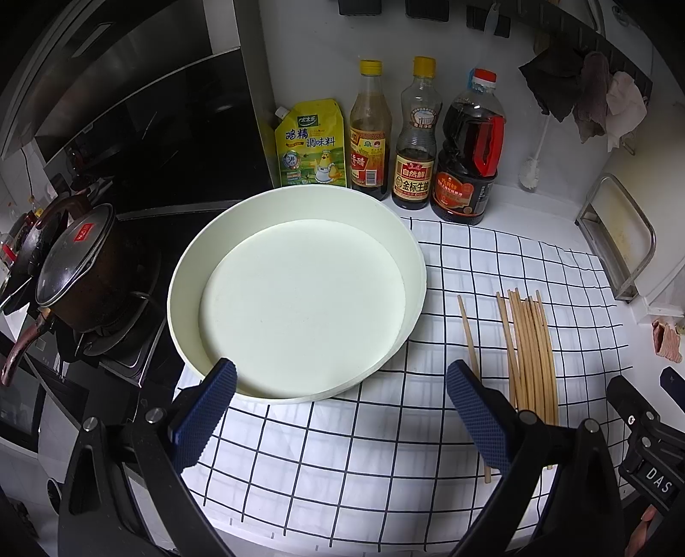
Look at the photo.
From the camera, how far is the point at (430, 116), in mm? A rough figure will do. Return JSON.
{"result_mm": 287}
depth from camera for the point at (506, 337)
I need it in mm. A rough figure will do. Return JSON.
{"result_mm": 281}
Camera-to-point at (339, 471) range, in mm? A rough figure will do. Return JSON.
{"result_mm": 213}
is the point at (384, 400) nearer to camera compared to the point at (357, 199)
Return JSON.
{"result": true}
